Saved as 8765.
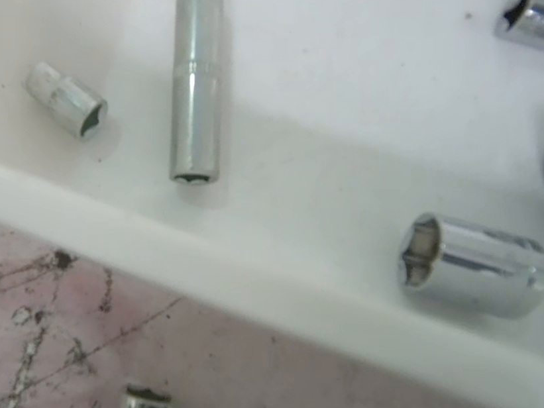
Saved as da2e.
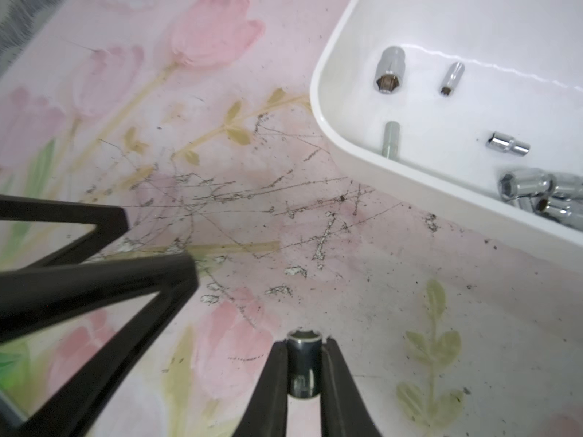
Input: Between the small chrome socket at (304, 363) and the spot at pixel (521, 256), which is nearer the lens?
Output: The small chrome socket at (304, 363)
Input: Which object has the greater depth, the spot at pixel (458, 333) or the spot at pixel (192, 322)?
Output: The spot at pixel (192, 322)
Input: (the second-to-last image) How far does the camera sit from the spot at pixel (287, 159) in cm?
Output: Around 11.9 centimeters
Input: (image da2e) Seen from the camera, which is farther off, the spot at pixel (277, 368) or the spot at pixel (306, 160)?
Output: The spot at pixel (306, 160)
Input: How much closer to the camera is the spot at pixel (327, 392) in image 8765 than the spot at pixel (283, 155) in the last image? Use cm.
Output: 11.3 centimeters
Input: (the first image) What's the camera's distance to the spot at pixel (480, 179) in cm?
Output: Around 12.7 centimeters
